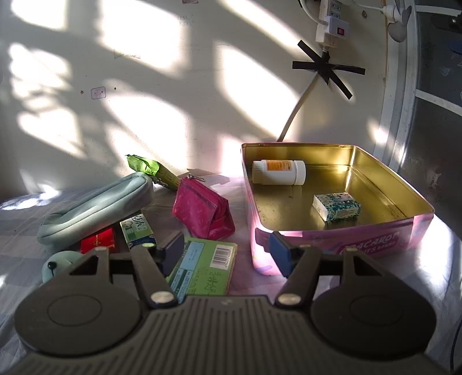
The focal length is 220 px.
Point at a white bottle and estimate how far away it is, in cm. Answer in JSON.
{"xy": [279, 172], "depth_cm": 43.2}
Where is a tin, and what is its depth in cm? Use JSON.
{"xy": [332, 239], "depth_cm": 21.9}
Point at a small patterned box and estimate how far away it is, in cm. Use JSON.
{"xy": [337, 206], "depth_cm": 32.7}
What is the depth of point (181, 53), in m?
0.361
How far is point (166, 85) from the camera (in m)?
0.389
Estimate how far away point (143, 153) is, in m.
0.450
